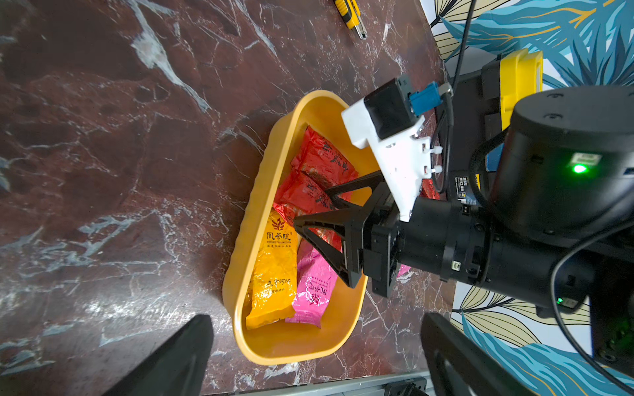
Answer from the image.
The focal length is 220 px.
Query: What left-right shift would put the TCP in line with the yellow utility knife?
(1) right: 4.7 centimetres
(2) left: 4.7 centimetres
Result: 1
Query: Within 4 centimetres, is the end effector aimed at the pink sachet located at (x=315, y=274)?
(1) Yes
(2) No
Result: 2
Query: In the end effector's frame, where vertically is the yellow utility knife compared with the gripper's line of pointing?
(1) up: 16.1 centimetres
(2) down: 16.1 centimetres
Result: 1
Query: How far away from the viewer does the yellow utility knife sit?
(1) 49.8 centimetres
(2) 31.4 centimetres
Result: 2
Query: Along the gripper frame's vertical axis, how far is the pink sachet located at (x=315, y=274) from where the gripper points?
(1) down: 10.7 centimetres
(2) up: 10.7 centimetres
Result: 1
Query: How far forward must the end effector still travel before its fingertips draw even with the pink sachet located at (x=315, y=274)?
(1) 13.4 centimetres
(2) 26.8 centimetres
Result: 1
